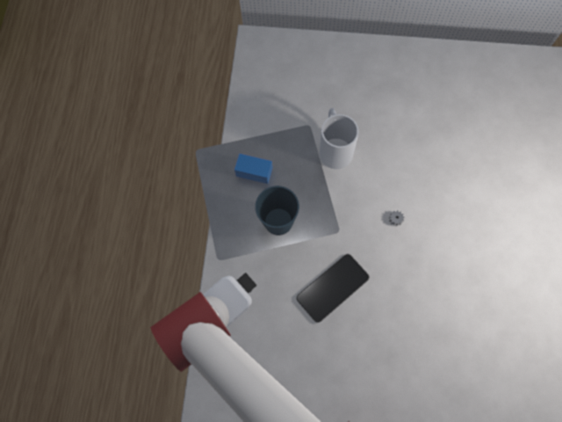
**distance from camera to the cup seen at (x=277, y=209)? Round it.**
Seen from the camera, the cup seen at (x=277, y=209) lies at a depth of 120 centimeters.

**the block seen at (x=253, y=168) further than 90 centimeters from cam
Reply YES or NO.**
YES

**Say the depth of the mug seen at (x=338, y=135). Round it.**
Looking through the camera, the mug seen at (x=338, y=135) is about 124 centimeters away.

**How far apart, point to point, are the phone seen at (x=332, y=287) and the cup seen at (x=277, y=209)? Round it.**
Going straight from the phone seen at (x=332, y=287) to the cup seen at (x=277, y=209) covers 21 centimeters.

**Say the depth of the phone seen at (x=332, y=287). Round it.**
In camera coordinates, the phone seen at (x=332, y=287) has a depth of 114 centimeters.

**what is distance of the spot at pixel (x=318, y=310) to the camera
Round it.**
The camera depth at the spot at pixel (x=318, y=310) is 113 centimeters.

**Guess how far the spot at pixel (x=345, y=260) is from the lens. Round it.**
From the viewpoint of this photo, the spot at pixel (x=345, y=260) is 116 centimeters away.

